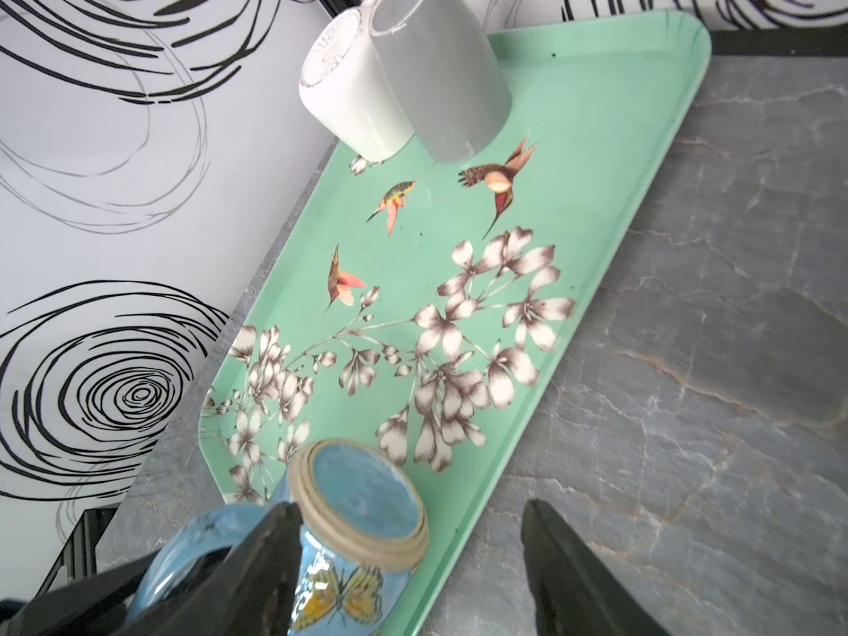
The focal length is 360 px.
If someone blew on the mint-green tray located at (604,80) from the side facing the middle of the photo, which way would it drift in the image, right or left?
=> Right.
Which border of the image, right or left, is nearer to the mint-green tray located at (604,80)?
=> Right.
